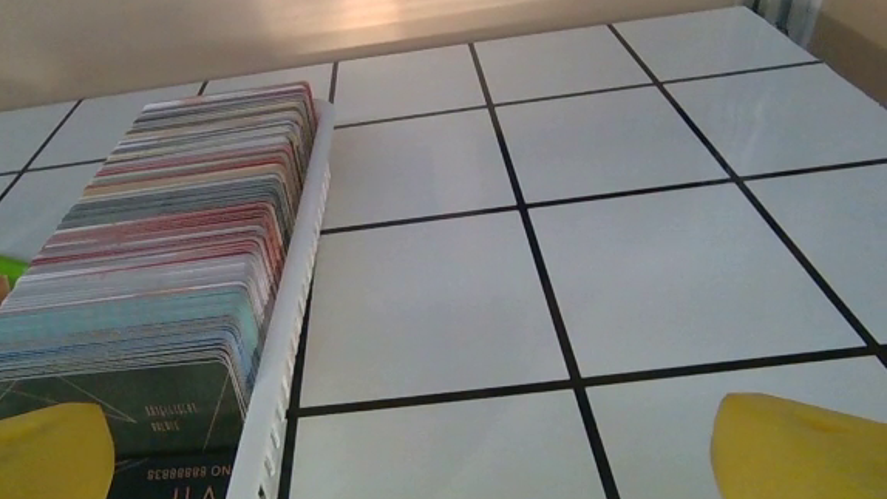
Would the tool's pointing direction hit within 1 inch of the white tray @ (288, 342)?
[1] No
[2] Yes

[1] No

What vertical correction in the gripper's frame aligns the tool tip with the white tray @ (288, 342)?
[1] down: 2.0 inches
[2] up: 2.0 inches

[1] down: 2.0 inches

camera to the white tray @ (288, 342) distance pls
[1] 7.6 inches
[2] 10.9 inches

[1] 7.6 inches

